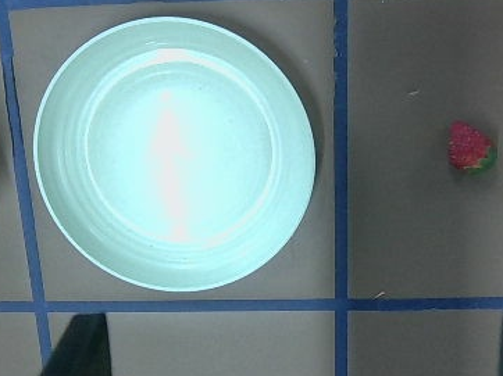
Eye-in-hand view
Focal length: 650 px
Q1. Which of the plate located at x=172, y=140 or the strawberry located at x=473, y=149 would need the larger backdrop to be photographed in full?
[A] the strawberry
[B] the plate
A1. [B] the plate

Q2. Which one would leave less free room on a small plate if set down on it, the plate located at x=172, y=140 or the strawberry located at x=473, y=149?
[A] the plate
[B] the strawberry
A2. [A] the plate

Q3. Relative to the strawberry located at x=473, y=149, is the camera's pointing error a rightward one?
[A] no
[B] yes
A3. [A] no

